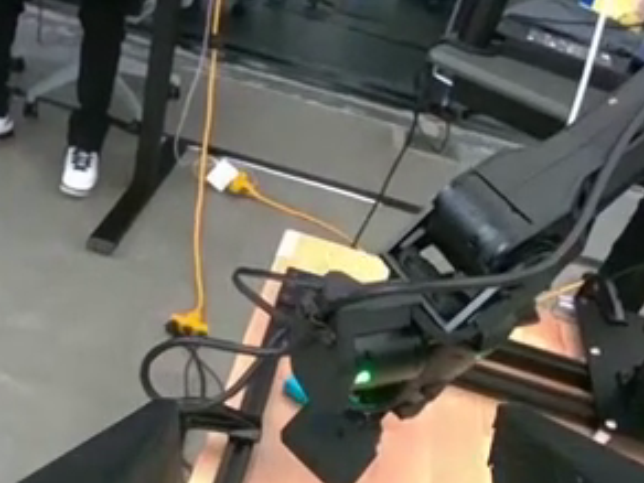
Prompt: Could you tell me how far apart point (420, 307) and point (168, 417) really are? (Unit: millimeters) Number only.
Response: 316

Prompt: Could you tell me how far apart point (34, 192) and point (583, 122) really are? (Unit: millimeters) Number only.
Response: 2054

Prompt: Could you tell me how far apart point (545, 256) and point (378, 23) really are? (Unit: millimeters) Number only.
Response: 3723

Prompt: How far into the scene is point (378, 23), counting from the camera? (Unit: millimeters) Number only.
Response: 3932

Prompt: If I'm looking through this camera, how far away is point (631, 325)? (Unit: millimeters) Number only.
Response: 791

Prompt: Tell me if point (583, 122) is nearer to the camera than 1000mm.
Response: Yes.

